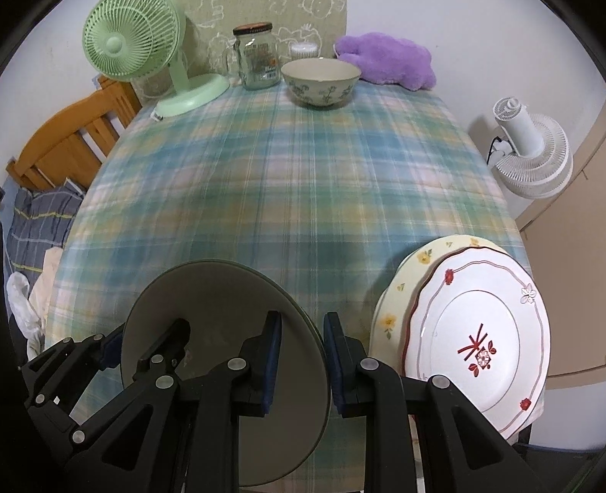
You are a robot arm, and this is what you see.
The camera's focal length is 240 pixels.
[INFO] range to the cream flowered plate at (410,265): 17.3 centimeters
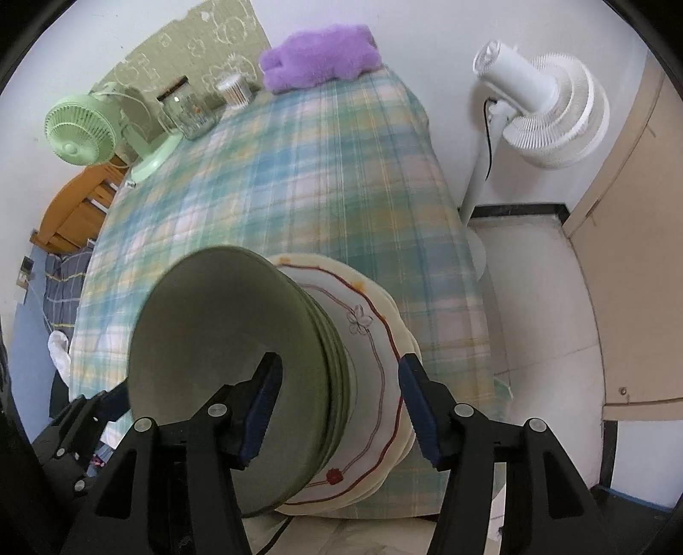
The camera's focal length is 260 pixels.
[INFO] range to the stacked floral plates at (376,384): 15.5 centimeters
